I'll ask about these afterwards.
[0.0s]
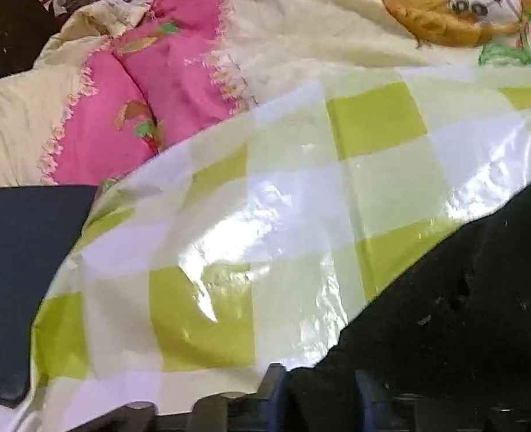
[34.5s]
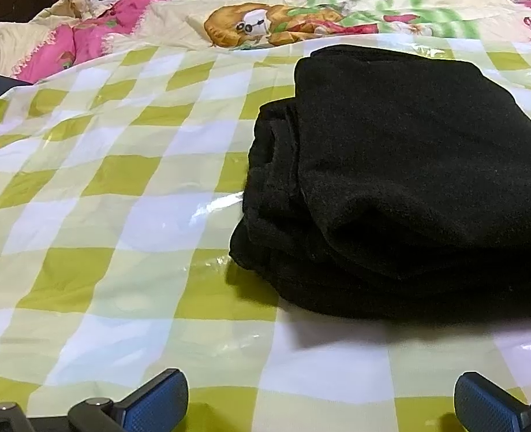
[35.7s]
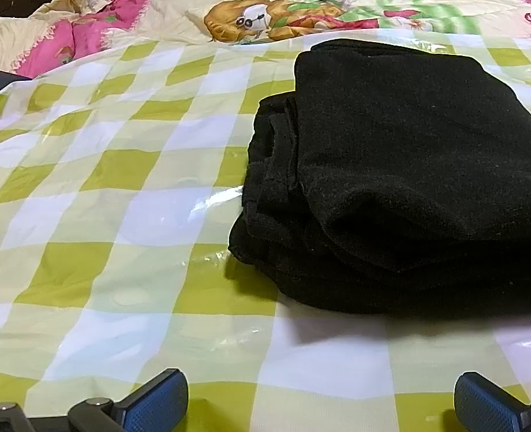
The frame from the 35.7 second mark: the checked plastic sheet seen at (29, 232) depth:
29.7 centimeters.
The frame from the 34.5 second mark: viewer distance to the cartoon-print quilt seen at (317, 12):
75.3 centimeters.
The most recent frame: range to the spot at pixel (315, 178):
19.9 centimeters.
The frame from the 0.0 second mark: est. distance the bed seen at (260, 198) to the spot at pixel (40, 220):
23.7 centimeters.
